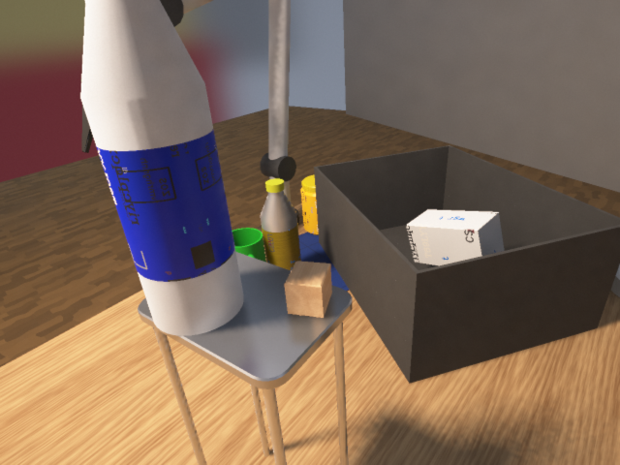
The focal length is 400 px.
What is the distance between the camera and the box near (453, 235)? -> 61.0 cm.
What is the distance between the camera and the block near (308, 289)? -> 23.8 cm.
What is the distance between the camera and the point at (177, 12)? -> 58.6 cm.
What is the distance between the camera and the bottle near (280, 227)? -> 65.5 cm.
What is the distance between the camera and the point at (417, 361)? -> 49.6 cm.
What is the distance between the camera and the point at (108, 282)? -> 222.3 cm.
